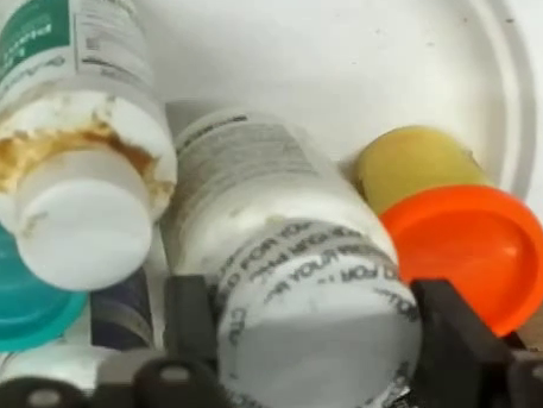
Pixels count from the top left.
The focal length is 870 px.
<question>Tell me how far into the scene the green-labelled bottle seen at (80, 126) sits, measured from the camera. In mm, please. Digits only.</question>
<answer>174</answer>
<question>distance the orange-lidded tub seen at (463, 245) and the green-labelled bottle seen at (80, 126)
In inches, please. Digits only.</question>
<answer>4.5</answer>
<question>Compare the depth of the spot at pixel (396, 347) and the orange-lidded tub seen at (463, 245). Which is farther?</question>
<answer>orange-lidded tub seen at (463, 245)</answer>
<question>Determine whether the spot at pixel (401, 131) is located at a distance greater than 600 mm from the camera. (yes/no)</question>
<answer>no</answer>
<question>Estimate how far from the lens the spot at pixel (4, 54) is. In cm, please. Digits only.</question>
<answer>20.2</answer>
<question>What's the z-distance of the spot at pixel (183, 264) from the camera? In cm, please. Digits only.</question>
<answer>18.1</answer>
